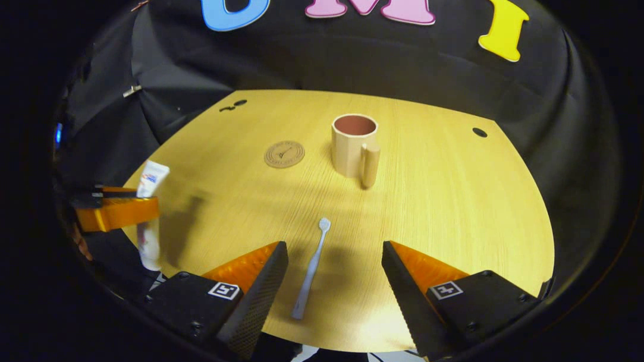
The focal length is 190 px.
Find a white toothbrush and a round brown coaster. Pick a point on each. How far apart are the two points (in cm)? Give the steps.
White toothbrush: pixel (311, 267), depth ≈ 21.8 cm
Round brown coaster: pixel (284, 154), depth ≈ 40.5 cm
Gap across the image ≈ 19.5 cm
Depth gap = 40.5 - 21.8 = 18.7 cm
Total distance = √(gap across the image² + depth gap²) = √(19.5² + 18.7²) = 27.0 cm
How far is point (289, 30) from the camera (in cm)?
44.2
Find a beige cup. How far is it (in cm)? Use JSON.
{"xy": [354, 145], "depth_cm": 29.4}
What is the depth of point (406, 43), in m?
0.408
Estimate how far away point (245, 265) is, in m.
0.097
